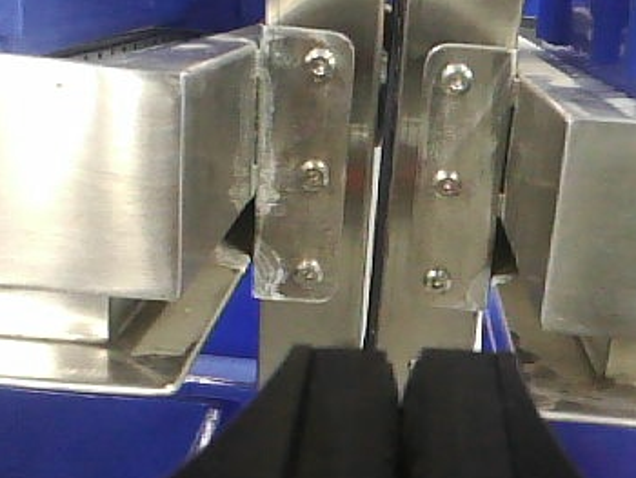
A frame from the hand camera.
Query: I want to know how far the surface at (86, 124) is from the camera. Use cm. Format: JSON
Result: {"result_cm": 25.3}
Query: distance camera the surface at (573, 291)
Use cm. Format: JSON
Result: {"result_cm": 26.8}
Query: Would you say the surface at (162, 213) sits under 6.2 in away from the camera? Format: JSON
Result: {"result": false}
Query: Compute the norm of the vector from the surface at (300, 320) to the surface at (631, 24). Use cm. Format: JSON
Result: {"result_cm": 32.1}
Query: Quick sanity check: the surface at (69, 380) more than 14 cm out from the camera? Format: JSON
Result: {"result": true}
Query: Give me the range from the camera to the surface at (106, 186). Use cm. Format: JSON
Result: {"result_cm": 25.6}
